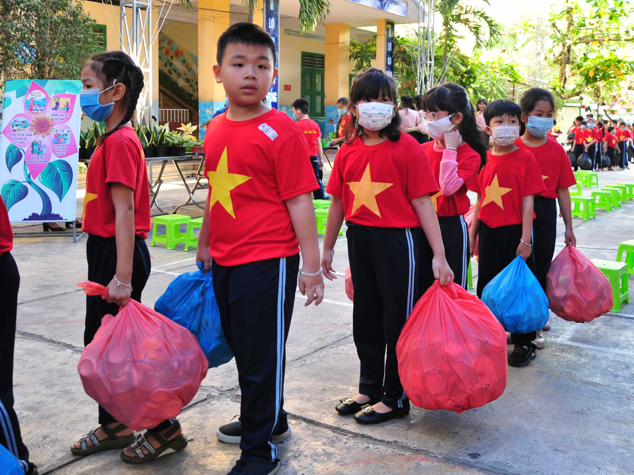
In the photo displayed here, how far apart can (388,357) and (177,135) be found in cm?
639

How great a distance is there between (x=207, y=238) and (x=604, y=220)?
7777 millimetres

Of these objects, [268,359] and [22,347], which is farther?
[22,347]

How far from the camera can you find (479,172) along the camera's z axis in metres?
3.80

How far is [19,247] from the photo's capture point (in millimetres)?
6611

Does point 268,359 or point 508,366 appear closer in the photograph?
point 268,359

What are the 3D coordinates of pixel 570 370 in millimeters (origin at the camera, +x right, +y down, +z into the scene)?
(1403, 737, 3582)

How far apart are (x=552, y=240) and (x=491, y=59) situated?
67.2ft

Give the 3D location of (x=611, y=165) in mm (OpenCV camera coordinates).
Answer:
(8585, -2105, 18883)

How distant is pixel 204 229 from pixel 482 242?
1892mm

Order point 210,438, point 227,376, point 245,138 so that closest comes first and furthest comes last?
point 245,138 < point 210,438 < point 227,376

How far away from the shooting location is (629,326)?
4.42 metres

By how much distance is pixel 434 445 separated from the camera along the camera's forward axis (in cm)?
271

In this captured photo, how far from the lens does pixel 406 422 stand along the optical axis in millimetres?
2942

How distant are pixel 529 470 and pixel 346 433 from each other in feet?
2.48

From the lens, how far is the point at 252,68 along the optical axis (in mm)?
2265

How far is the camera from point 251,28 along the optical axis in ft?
7.49

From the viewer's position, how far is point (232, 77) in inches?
89.3

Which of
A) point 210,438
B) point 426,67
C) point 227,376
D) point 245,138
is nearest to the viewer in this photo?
point 245,138

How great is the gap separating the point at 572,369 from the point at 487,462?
1293mm

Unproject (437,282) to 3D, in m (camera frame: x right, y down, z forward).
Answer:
(0.51, 0.19, 2.74)

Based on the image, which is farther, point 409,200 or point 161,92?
point 161,92

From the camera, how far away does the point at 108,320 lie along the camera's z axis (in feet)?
7.72
